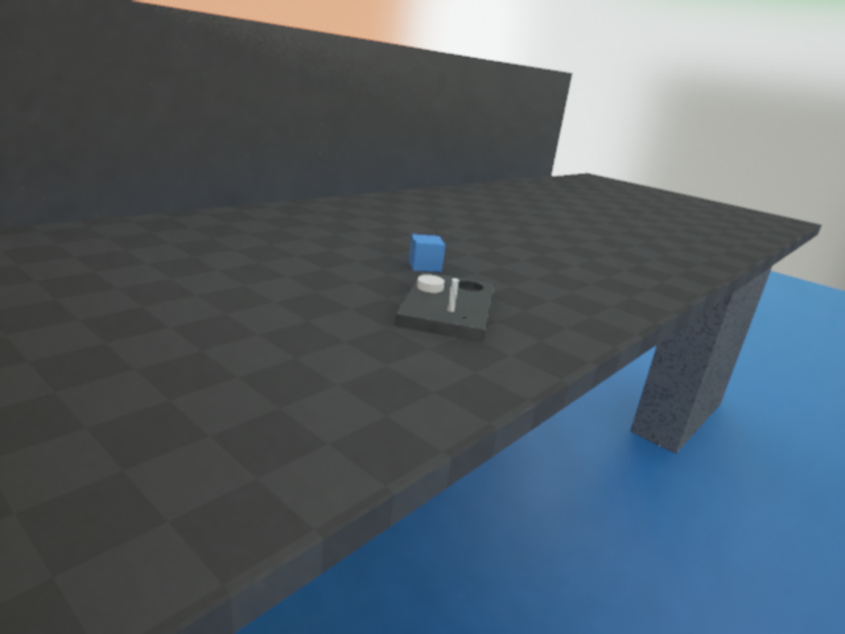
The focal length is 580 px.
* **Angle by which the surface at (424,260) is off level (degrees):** 90
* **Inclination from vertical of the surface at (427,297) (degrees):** 89
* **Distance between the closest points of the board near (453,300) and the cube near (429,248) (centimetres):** 4.2
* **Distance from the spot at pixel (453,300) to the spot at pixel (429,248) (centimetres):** 16.8
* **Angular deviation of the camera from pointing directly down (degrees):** 67
